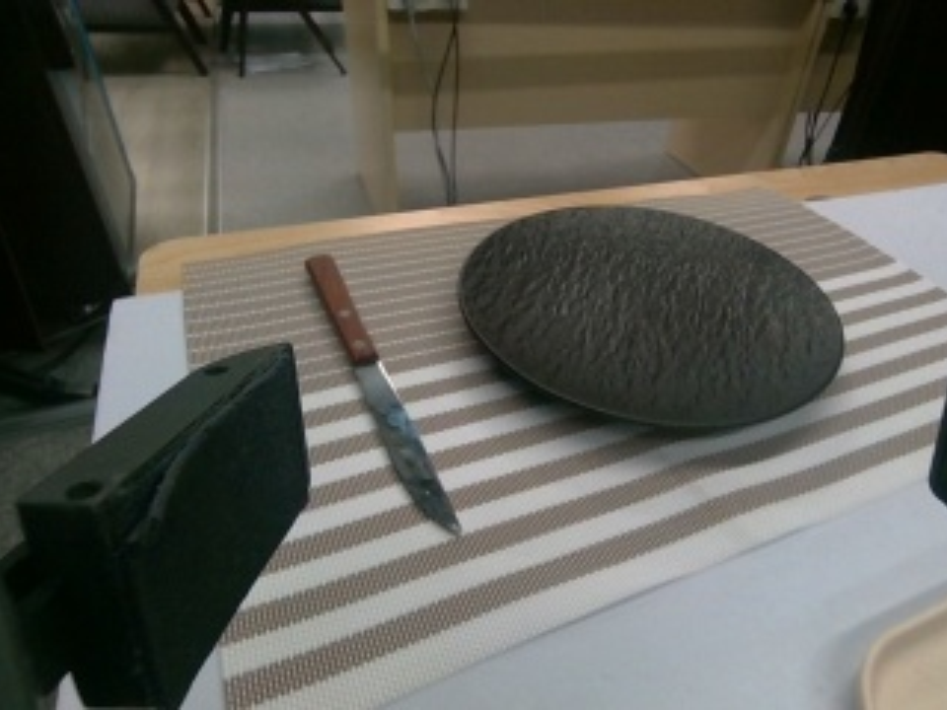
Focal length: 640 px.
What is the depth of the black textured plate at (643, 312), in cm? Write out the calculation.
Physical span ≈ 20.2 cm
Opposite edges: (462, 269), (838, 363)
Span in pixels = √((838 − 462)² + (363 − 269)²) = 388 px
Depth = focal length × physical span / span in pixels = 640 × 20.2 / 388 = 33.3 cm
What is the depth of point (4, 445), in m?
1.089
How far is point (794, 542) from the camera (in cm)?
25.9
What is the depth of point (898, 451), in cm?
30.7
